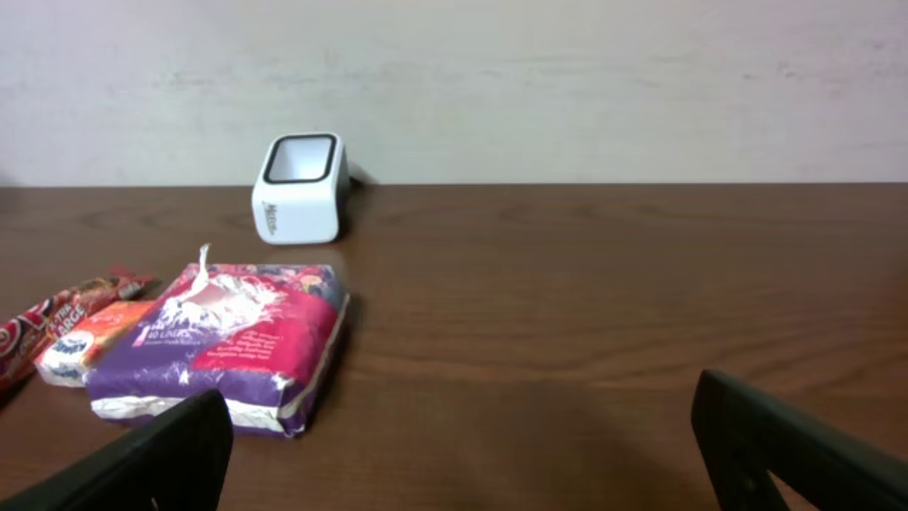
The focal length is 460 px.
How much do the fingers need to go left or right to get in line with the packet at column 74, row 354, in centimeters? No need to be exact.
Left: 26 cm.
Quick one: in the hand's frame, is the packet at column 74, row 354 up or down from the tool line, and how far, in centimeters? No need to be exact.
Down: 12 cm.
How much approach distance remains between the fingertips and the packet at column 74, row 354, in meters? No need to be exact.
0.18 m.
